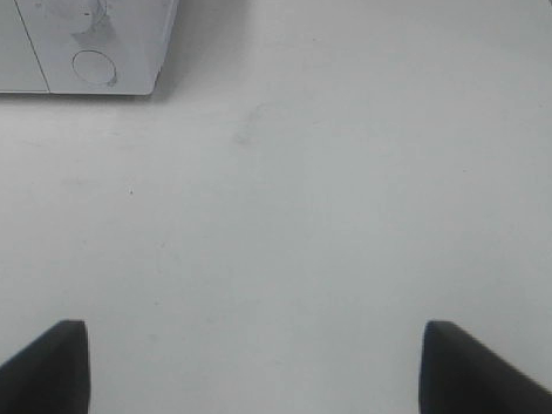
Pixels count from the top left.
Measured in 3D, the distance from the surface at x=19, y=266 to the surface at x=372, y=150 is 29 cm.
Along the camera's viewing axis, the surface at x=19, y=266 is 42 cm out.
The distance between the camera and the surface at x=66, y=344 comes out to 10 cm.
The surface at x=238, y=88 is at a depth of 54 cm.
